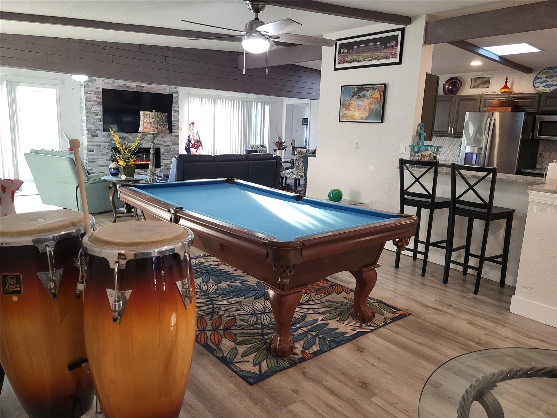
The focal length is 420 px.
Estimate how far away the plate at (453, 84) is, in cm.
788.0
